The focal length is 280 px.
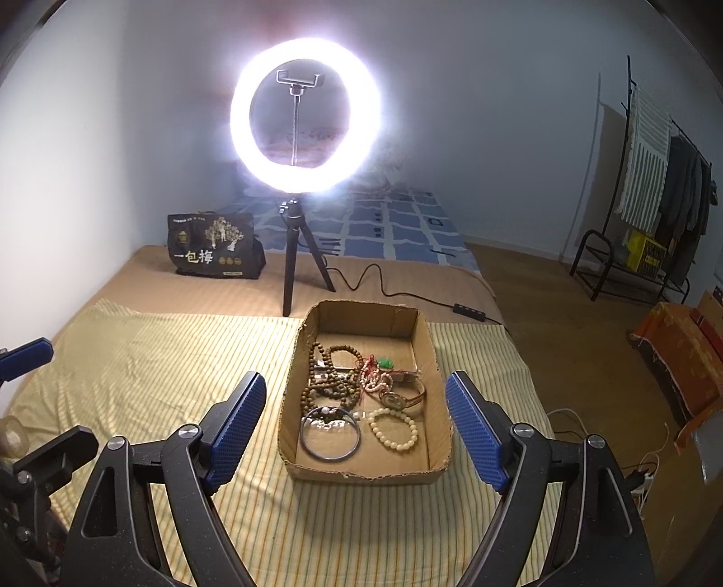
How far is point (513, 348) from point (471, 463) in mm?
246

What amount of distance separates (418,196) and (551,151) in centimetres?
102.5

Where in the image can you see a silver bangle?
(330, 433)

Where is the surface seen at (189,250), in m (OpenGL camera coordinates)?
(-0.377, 0.113, -0.544)

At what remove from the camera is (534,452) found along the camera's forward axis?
6.1cm

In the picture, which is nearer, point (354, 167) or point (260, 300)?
point (354, 167)

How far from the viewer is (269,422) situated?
30.7 cm

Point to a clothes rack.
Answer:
[626, 143]

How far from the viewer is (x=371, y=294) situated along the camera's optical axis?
0.56 meters

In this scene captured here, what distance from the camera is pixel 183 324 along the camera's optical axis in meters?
0.43

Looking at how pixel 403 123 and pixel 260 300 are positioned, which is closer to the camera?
pixel 260 300

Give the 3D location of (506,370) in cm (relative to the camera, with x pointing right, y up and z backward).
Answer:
(24.3, -11.4, -39.1)

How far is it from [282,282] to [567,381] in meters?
1.00

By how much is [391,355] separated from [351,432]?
0.14 meters

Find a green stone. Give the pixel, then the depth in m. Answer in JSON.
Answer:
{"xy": [387, 363], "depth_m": 0.389}

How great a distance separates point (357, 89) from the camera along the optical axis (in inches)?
11.39

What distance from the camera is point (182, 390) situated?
0.33 meters

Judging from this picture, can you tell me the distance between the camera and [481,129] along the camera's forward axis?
51.54 inches

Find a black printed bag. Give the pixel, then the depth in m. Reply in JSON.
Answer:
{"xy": [212, 250], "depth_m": 0.546}

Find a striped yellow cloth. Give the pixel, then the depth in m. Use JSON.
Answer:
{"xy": [158, 370], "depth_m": 0.346}

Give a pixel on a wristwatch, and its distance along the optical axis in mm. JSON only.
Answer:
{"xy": [401, 400], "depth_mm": 320}

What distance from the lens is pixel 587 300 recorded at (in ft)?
4.07

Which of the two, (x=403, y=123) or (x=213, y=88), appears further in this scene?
(x=403, y=123)
